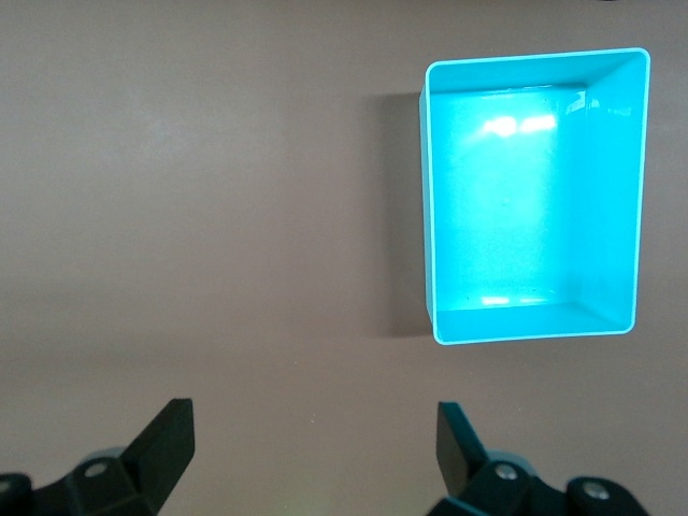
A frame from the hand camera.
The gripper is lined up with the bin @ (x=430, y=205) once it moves 5 inches right and 3 inches up.
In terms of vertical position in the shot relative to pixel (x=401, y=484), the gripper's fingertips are further up.
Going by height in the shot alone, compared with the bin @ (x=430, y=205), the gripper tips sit lower.
